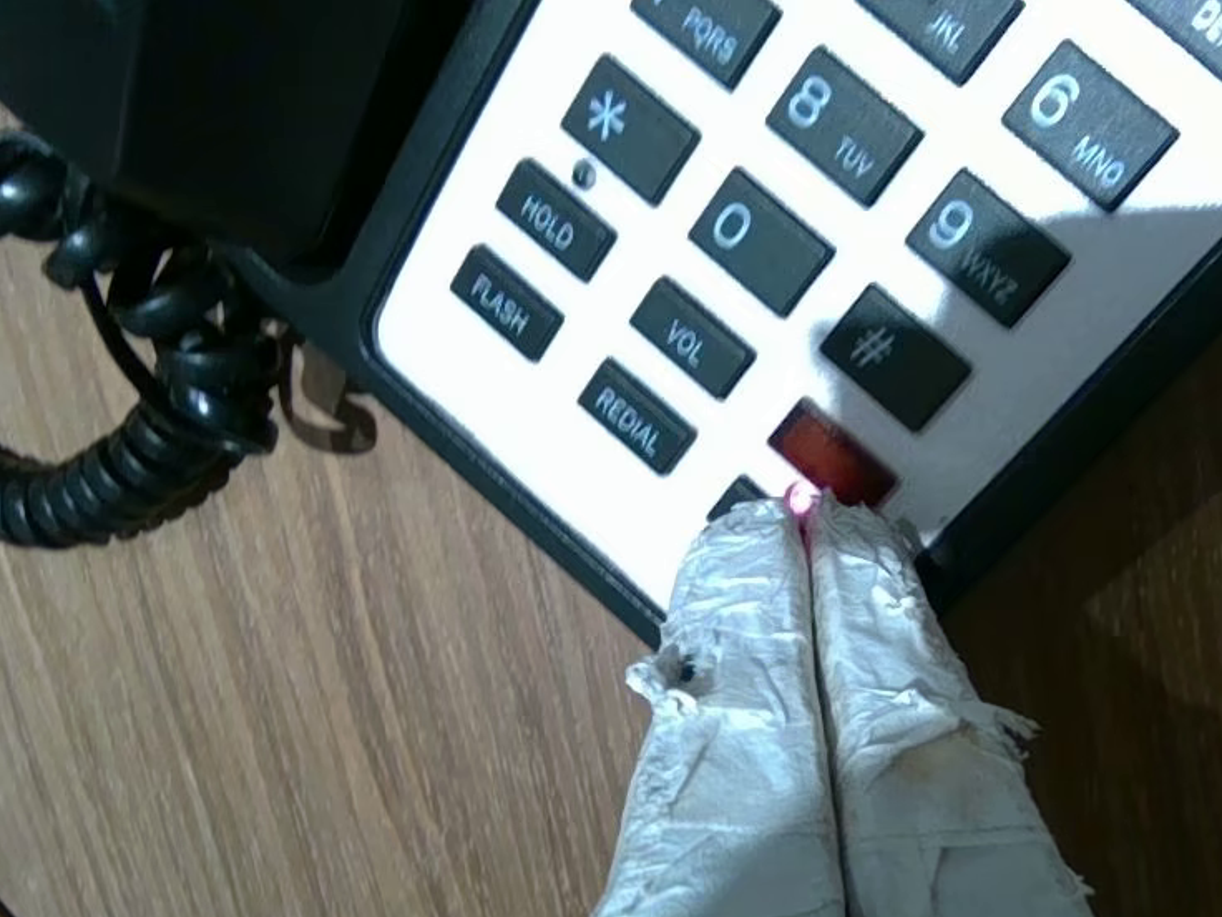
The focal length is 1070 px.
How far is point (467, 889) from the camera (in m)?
0.197
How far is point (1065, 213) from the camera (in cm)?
10.8
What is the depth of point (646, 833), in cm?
8.4
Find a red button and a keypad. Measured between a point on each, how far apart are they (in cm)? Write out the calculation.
Red button: pixel (811, 441), depth ≈ 12.5 cm
Keypad: pixel (855, 137), depth ≈ 11.3 cm
Difference in the image plane ≈ 3.0 cm
Depth difference = 12.5 - 11.3 = 1.2 cm
Total distance = √(difference in the image plane² + depth difference²) = √(3.0² + 1.2²) = 3.2 cm
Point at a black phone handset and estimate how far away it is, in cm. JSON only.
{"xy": [168, 183], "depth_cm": 12.3}
